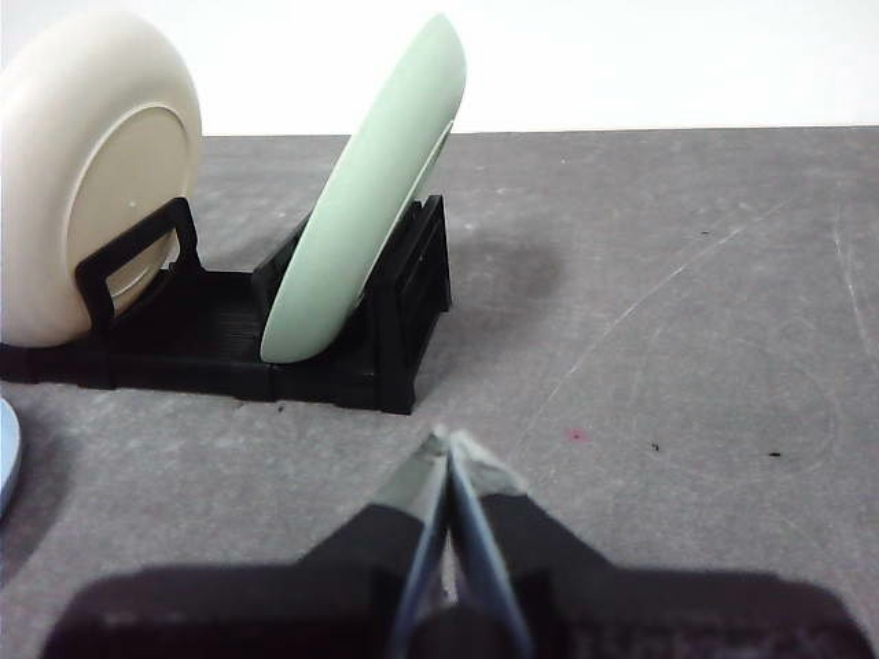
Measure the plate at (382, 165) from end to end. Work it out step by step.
Physical span ≈ 17.4 cm
Opposite edges: (276, 362), (455, 34)
Apparent span = sqrt((455 - 276)^2 + (362 - 34)^2) = 374 px
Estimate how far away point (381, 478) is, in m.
0.29
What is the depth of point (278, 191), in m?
0.63
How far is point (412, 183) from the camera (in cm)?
27.0
